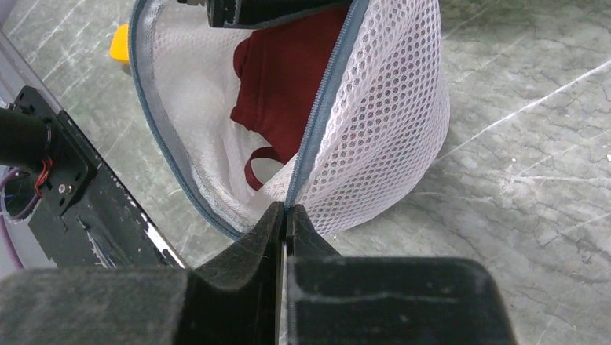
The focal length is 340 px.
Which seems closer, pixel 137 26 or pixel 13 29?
pixel 137 26

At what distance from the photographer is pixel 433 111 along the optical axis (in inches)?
6.83

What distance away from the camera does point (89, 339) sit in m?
0.029

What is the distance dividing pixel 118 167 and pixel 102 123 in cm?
6.3

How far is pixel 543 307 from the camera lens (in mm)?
196

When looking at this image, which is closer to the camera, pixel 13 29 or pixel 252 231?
pixel 252 231

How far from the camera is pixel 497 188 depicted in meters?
0.215

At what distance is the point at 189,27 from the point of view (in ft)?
0.646

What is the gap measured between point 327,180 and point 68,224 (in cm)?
35.4

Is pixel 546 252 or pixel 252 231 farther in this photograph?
pixel 546 252

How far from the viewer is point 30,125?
37.3 cm

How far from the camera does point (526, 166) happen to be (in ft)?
0.690

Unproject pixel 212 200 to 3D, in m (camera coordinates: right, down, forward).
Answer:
(-0.044, 0.013, 0.160)

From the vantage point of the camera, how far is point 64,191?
368 mm

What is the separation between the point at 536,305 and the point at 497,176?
3.07 inches

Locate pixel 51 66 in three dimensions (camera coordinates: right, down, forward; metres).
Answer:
(-0.338, -0.141, 0.442)

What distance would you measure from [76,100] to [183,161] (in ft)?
1.075

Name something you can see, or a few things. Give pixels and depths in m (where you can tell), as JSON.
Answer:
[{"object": "mesh", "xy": [386, 116]}, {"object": "bra", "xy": [283, 77], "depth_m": 0.235}]
